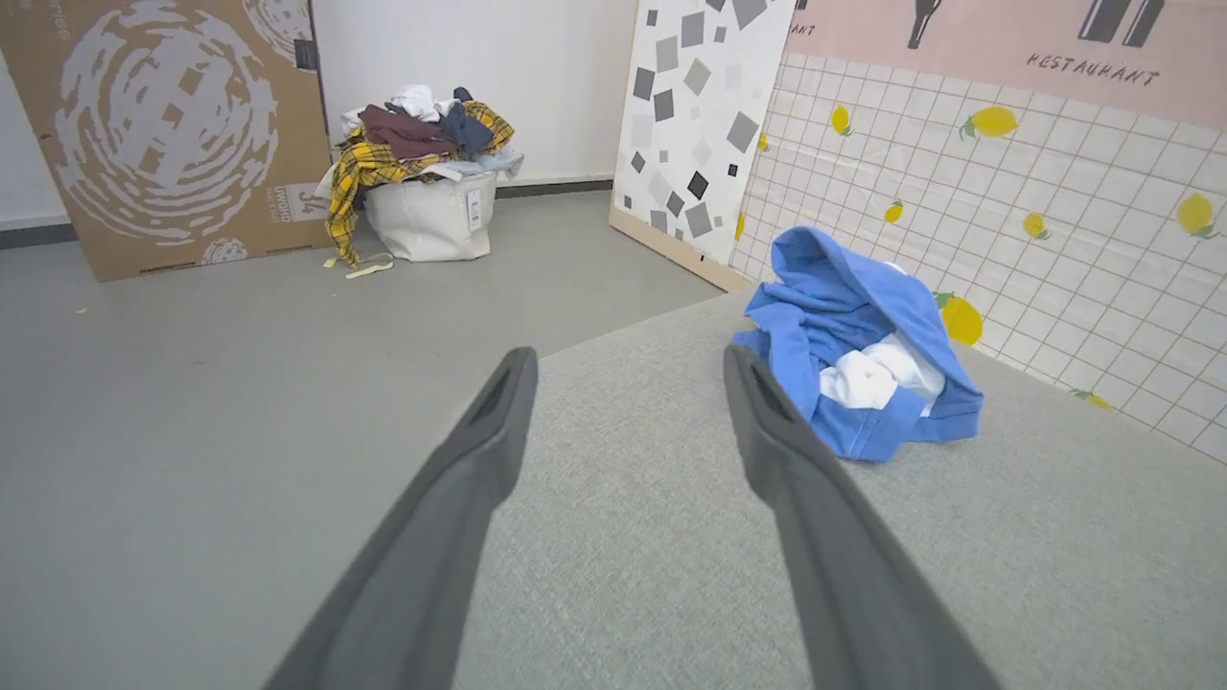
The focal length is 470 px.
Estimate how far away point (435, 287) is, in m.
1.273
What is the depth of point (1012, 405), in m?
0.390
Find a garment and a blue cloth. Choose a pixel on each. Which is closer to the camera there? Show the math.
Garment: at (415, 137), depth ≈ 114.9 cm
Blue cloth: at (845, 300), depth ≈ 36.7 cm
Depths: 36.7 < 114.9
Answer: blue cloth
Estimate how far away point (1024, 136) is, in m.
0.786
